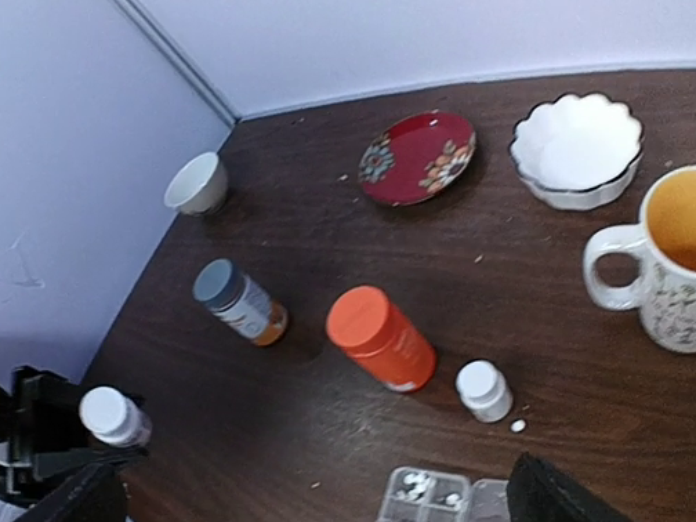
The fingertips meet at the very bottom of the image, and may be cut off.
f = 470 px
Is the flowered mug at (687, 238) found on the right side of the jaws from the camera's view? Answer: Yes.
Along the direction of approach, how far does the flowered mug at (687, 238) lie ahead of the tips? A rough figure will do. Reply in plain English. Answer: The along-axis distance from the fingertips to the flowered mug at (687, 238) works out to 19 cm.
